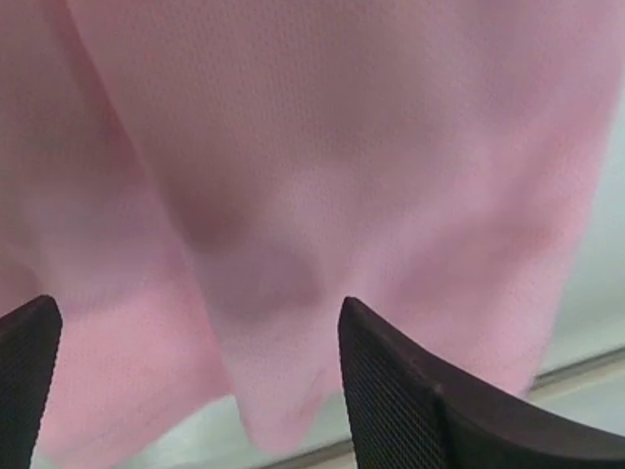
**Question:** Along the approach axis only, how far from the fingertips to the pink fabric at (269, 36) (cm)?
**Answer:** 2.6 centimeters

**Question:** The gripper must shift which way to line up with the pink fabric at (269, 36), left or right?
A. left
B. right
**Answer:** B

